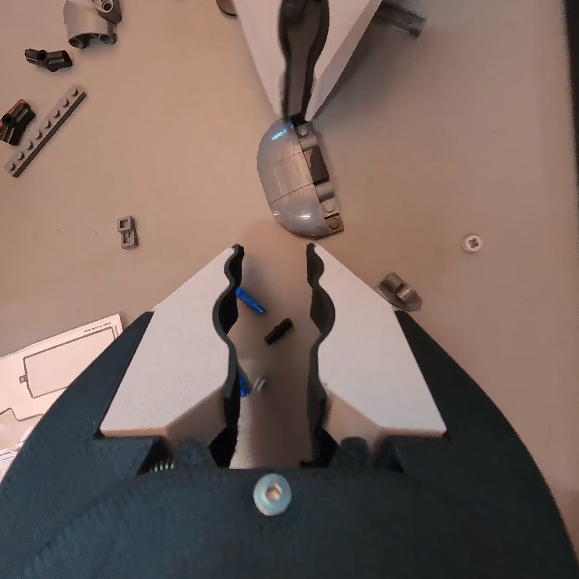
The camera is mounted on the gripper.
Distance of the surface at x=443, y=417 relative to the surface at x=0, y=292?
I'd say 230 millimetres.

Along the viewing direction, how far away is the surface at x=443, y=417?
Depth: 67 millimetres.

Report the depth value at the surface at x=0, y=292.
It's about 173 millimetres away.

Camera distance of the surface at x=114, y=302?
168 millimetres or so.

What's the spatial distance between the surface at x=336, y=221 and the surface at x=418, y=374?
Around 94 millimetres.

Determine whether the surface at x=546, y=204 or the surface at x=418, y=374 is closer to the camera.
The surface at x=418, y=374 is closest.

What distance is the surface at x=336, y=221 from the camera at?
The depth is 152 millimetres.

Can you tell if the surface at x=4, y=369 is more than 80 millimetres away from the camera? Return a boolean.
true

